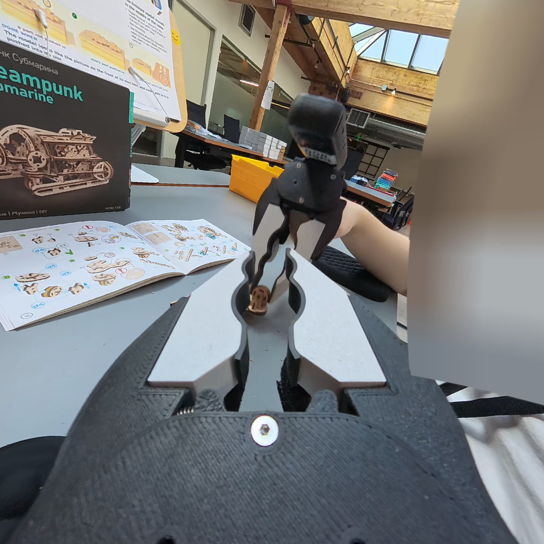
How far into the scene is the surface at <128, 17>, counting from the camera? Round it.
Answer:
0.41 m.
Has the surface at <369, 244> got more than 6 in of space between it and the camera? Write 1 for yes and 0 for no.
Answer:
1
